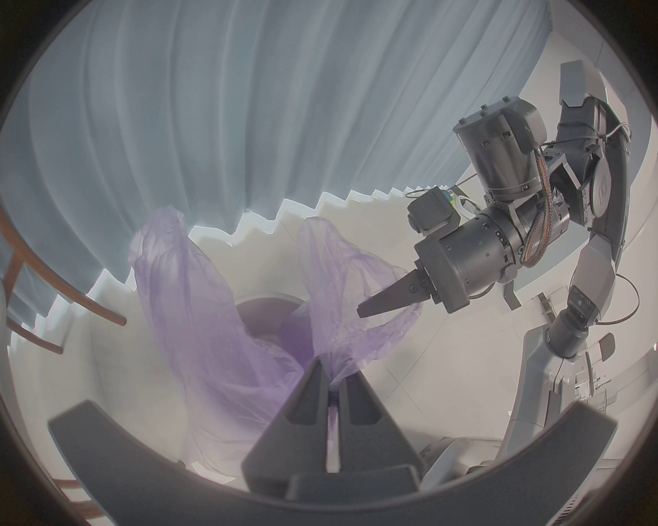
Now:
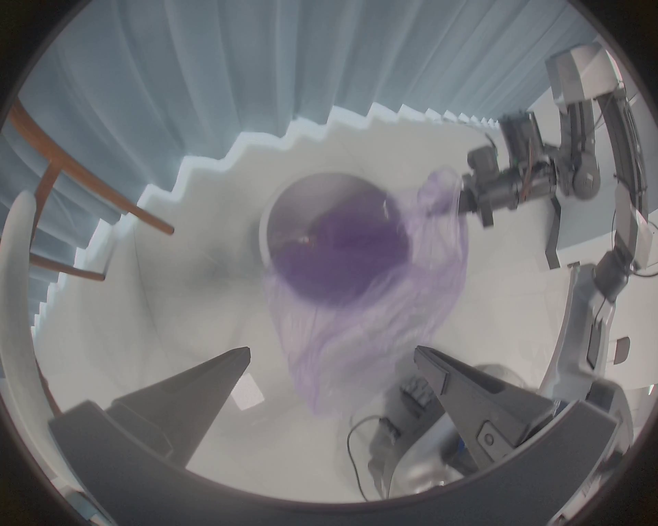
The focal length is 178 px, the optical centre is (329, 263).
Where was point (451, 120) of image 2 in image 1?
[398, 195]
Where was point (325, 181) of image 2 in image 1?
[257, 305]
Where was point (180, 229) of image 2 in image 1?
[132, 320]
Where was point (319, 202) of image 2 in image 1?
[256, 319]
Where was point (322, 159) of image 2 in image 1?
[270, 254]
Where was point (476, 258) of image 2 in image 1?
[431, 331]
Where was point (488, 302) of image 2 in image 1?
[451, 370]
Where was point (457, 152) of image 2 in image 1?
[403, 227]
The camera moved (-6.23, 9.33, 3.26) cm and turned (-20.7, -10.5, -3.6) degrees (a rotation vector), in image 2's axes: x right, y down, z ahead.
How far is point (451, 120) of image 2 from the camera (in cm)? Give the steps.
Match in image 1: (398, 195)
Lens distortion: too large to triangulate
Depth by eye ≈ 76.7 cm
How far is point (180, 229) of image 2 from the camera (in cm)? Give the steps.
Match in image 1: (132, 320)
Lens distortion: too large to triangulate
Depth by eye ≈ 42.0 cm
